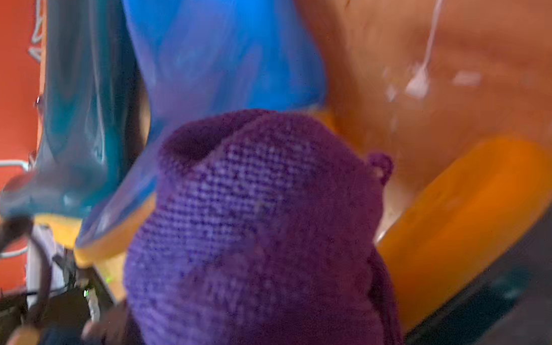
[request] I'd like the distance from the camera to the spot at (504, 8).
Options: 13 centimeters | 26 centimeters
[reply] 13 centimeters
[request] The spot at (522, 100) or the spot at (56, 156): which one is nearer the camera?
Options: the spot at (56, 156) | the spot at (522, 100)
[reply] the spot at (522, 100)
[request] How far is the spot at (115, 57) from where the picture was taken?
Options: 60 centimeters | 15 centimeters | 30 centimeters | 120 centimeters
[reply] 30 centimeters
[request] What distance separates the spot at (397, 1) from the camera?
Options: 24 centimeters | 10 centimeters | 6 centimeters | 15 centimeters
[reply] 15 centimeters
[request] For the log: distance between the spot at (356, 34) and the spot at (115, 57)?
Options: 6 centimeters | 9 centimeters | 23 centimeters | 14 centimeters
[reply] 23 centimeters
